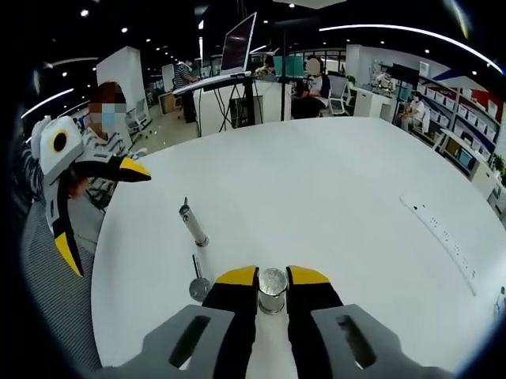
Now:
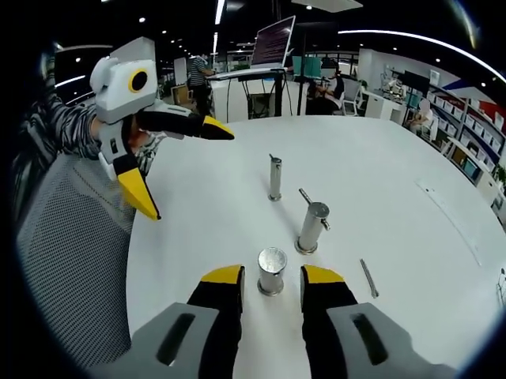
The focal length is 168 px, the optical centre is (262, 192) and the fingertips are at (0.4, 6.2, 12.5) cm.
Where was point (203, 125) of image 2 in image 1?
[120, 170]
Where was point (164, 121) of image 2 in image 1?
[92, 168]
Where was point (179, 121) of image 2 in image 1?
[103, 168]
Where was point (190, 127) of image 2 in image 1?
[113, 172]
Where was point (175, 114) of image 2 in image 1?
[98, 161]
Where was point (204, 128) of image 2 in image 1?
[122, 172]
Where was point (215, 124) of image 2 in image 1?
[130, 167]
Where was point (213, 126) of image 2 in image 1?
[129, 170]
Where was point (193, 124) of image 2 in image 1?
[113, 169]
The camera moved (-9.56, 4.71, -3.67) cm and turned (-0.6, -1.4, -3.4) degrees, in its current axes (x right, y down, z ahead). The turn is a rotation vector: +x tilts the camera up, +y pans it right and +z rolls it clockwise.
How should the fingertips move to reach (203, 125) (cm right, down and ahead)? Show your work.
Match in image 1: (120, 170)
Lens distortion: too large to triangulate
Depth by eye ~ 19.4 cm
Right of the camera ~ -7.7 cm
Down from the camera ~ -8.8 cm
From the fingertips = (right, down, depth) - fingertips = (-7.7, -8.8, 19.4) - (0.4, 6.2, 12.5) = (-8.1, -15.0, 6.9) cm
Between the fingers? no
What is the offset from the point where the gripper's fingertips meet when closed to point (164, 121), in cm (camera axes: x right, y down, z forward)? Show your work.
Match in image 1: (92, 168)
Lens distortion: too large to triangulate
Depth by eye ~ 17.7 cm
Right of the camera ~ -12.8 cm
Down from the camera ~ -9.4 cm
From the fingertips = (right, down, depth) - fingertips = (-12.8, -9.4, 17.7) - (0.4, 6.2, 12.5) = (-13.2, -15.6, 5.2) cm
Between the fingers? no
